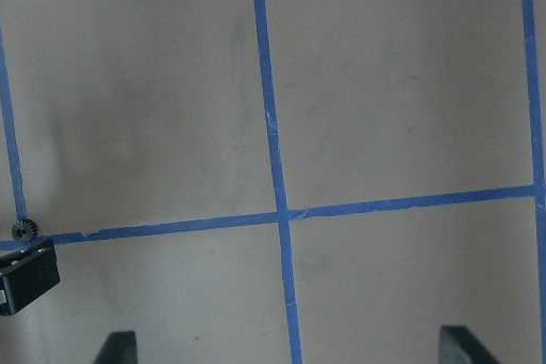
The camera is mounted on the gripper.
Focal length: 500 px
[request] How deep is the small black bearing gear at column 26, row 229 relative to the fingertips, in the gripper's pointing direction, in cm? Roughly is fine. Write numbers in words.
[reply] thirty-one centimetres
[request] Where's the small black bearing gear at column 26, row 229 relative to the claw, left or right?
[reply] left
